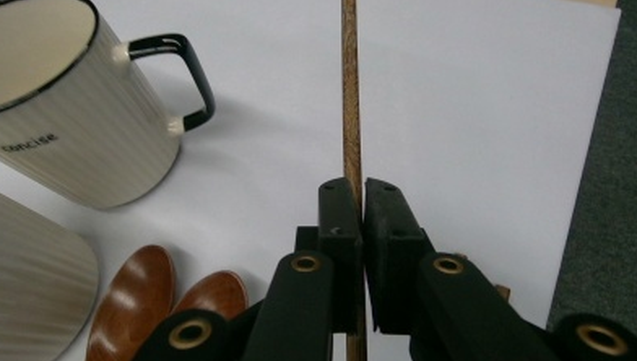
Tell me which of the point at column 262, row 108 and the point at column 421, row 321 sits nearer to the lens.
point at column 421, row 321
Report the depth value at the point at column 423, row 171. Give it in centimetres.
21.9
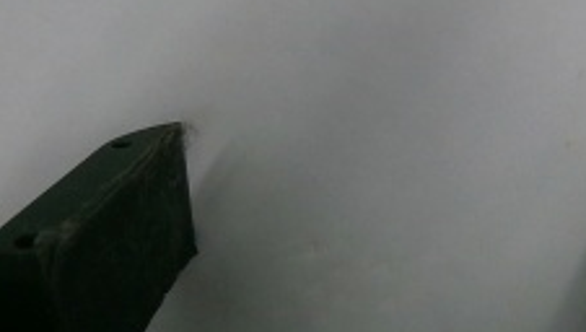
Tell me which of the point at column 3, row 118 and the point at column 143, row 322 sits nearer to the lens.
point at column 143, row 322
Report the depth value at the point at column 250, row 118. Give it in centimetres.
10.7
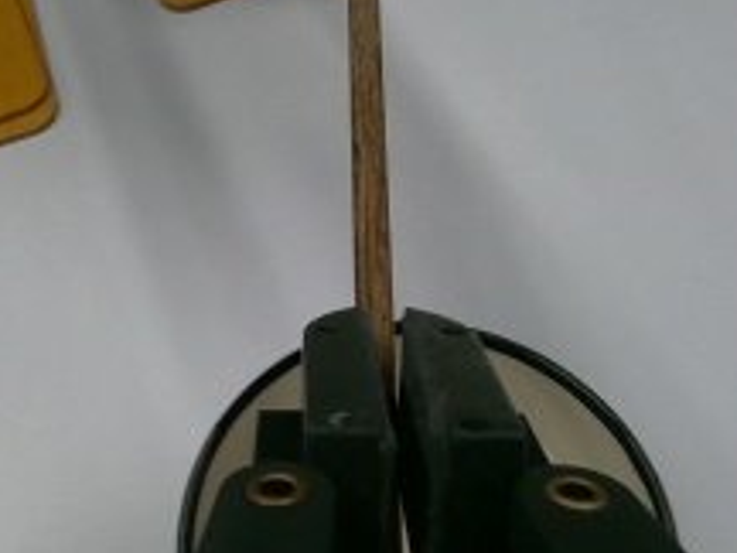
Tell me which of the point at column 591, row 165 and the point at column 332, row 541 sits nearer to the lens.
point at column 332, row 541
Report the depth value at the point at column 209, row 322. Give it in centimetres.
26.6
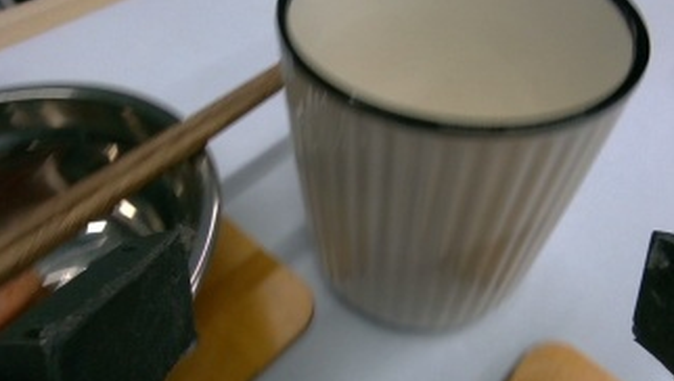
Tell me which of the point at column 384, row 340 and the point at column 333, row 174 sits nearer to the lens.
point at column 333, row 174
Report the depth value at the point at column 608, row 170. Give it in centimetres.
20.1
